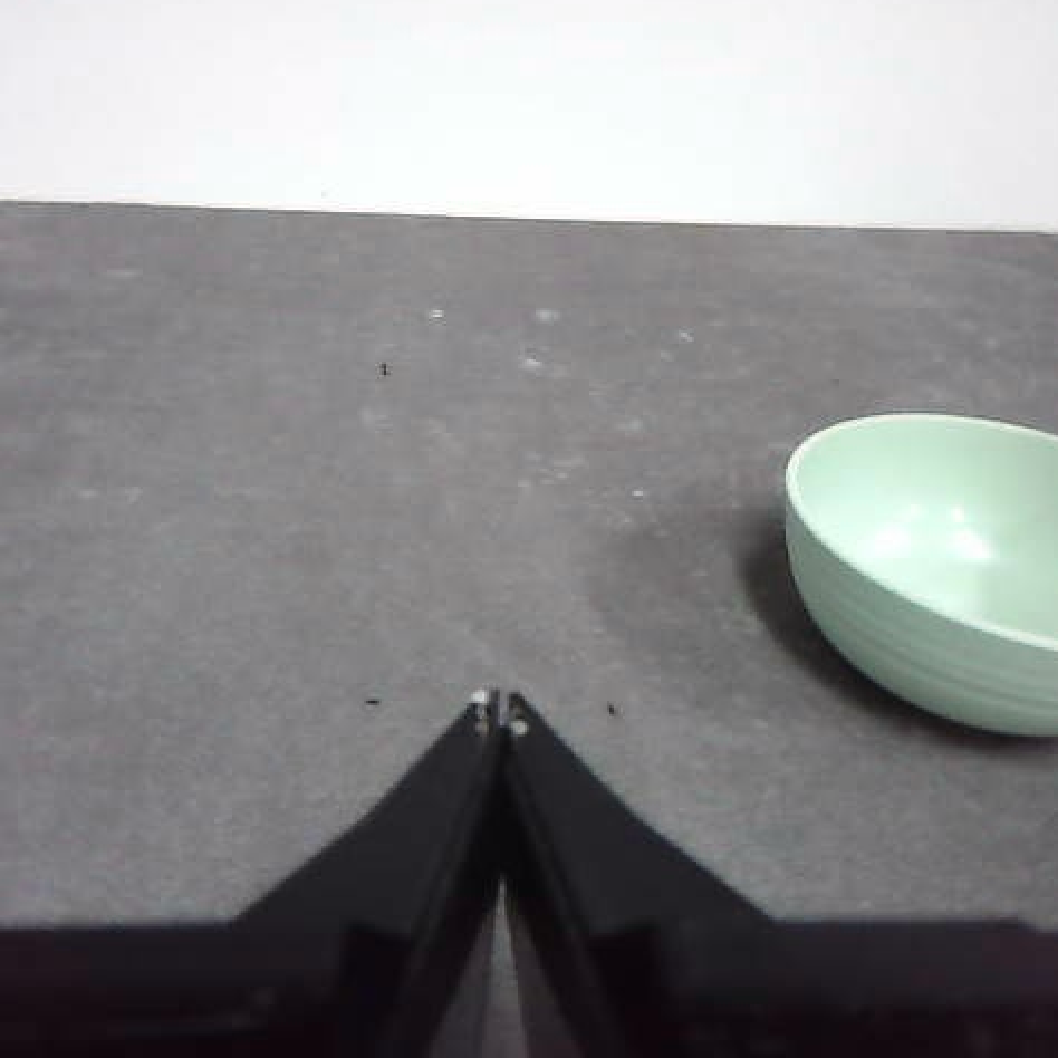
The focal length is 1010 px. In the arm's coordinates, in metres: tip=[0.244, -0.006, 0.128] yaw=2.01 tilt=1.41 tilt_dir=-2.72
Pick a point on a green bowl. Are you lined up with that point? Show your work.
Green bowl: at (996, 568)
Where the gripper would land if lowered vertically: below the image
Offset right in the image ~ 0.187 m
Offset up in the image ~ 0.216 m
Image right, in the arm's axes = (cos(yaw), sin(yaw)) = (cos(2.01), sin(2.01)) = (-0.425, 0.905)
Image up, in the arm's axes = (-sin(yaw), cos(yaw)) = (-0.905, -0.425)
Move = offset right * image right + offset up * image up = 0.187 * (-0.425, 0.905) + 0.216 * (-0.905, -0.425) = (-0.275, 0.077) m
Goal = tip + move = (0.244, -0.006) + (-0.275, 0.077) = (-0.031, 0.071) m
Length of the move = sqrt((-0.275)**2 + 0.077**2) = 0.286 m
Lined up (within 0.02 m)? 0.286 >= 0.02, so no
